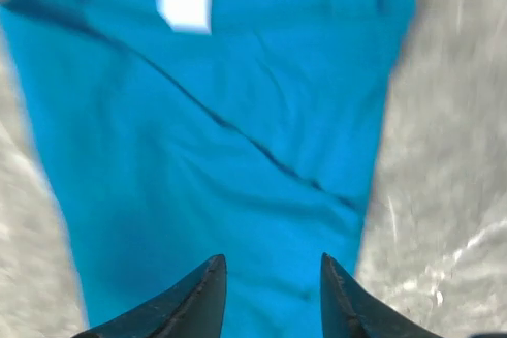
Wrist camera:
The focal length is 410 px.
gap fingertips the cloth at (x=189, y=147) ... 13.9 cm
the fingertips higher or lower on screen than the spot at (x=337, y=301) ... higher
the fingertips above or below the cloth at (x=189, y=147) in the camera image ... below
